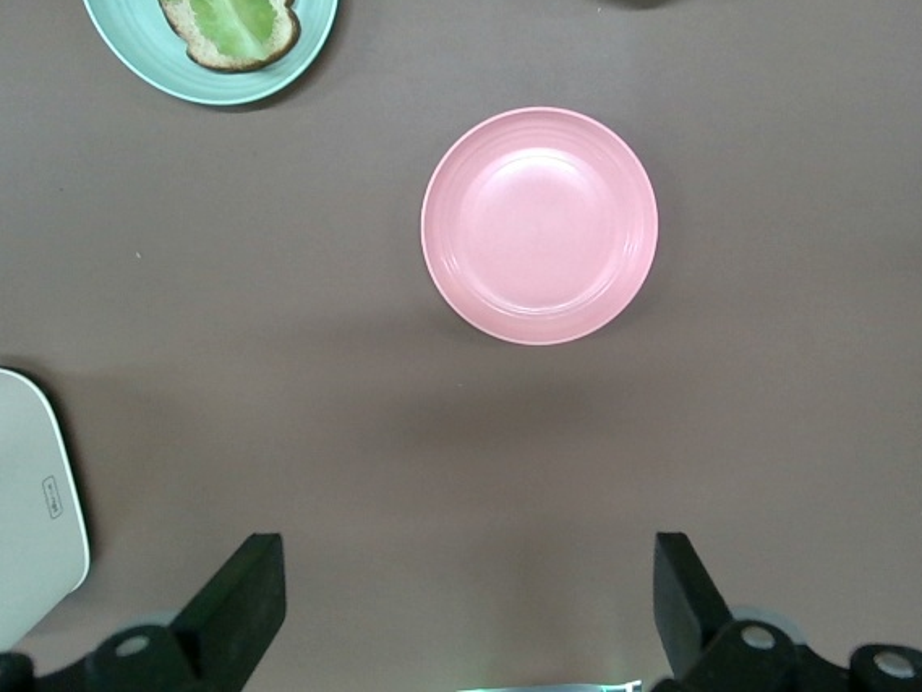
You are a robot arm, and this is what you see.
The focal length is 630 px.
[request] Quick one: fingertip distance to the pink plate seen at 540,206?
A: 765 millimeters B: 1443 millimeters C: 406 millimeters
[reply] C: 406 millimeters
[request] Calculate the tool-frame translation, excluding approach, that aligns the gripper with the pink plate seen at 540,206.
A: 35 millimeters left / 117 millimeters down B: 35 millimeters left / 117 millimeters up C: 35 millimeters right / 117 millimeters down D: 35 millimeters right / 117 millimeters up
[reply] D: 35 millimeters right / 117 millimeters up
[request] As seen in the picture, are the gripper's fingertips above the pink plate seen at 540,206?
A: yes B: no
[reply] B: no
